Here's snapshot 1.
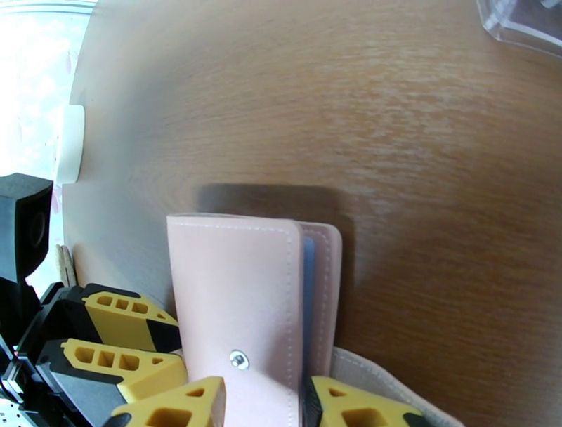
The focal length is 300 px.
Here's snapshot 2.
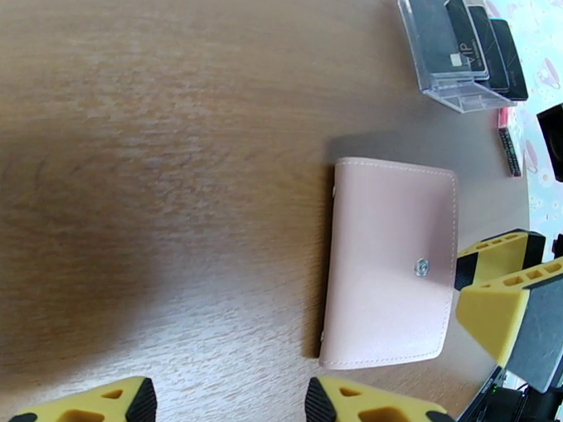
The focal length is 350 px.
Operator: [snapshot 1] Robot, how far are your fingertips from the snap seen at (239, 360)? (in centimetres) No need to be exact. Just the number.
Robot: 2
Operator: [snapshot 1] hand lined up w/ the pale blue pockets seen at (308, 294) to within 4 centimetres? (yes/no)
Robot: Yes.
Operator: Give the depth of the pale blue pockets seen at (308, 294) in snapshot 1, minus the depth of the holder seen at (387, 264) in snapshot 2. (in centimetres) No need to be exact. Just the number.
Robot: -7
